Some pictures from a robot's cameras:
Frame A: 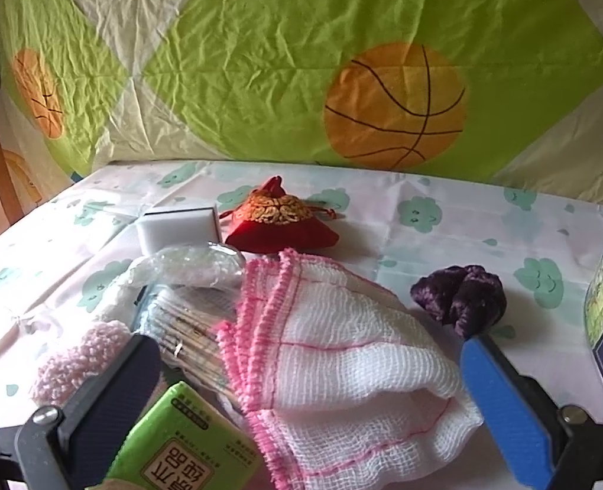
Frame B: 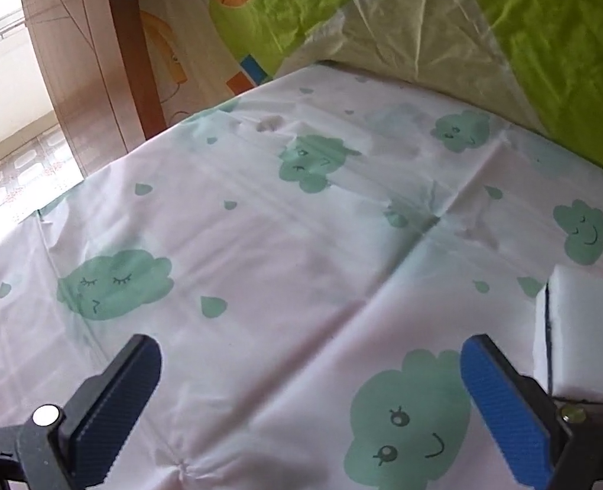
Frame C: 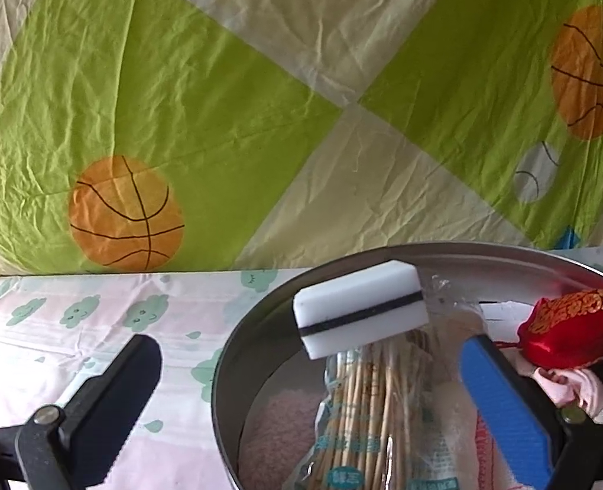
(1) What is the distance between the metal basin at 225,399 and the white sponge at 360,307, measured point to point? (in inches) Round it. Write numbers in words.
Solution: three inches
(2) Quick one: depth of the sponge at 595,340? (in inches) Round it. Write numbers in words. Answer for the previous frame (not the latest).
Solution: four inches
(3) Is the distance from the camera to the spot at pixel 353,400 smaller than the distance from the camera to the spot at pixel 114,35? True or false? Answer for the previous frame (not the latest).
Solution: true
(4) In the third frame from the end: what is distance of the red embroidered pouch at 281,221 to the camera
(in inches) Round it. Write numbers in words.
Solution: eleven inches
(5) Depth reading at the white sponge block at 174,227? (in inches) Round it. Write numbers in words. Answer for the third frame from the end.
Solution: nine inches
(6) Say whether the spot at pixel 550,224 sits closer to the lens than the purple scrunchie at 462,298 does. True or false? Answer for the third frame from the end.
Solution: false
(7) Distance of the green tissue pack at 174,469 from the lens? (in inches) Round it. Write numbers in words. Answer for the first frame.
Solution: five inches
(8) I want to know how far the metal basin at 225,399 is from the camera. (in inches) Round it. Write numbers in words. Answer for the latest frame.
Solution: six inches
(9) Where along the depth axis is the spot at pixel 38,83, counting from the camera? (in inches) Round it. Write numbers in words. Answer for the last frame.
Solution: eleven inches
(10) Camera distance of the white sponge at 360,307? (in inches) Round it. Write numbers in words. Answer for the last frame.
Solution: six inches
